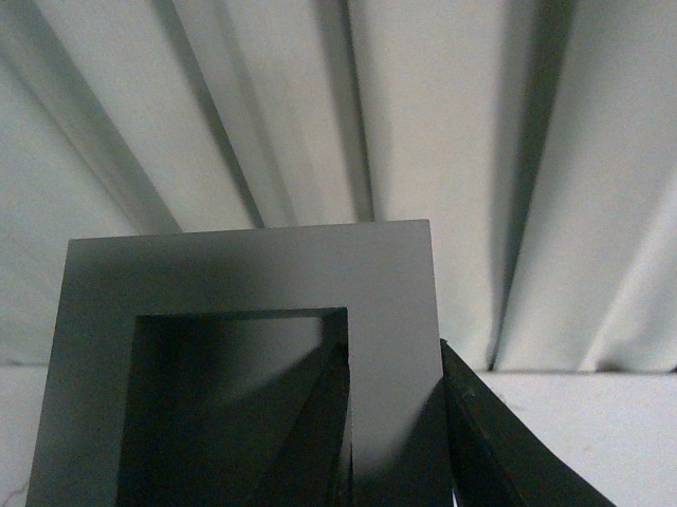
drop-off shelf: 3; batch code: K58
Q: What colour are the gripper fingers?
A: Black
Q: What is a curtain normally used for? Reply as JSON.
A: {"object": "curtain", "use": "covering a window or screening off a space"}
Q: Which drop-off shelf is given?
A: The drop-off shelf is 3.
Q: Camera-to-point at (574, 205) range (m)?
A: 0.260
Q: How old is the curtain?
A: I can't tell the curtain's age from a photo.
Q: What's the range from the camera to the point at (447, 231) (m)?
A: 0.304
